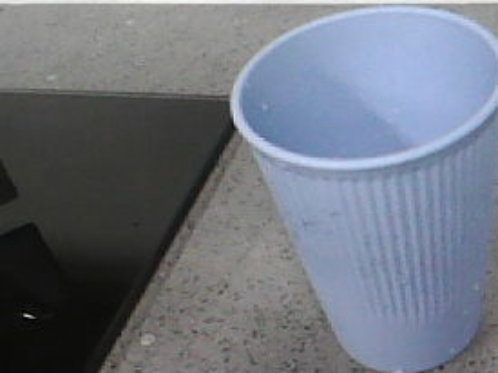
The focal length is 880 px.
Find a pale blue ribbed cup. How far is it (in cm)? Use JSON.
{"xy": [366, 113], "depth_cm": 29.3}
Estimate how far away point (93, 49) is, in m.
0.510
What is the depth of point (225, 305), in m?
0.354
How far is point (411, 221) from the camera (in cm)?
24.3
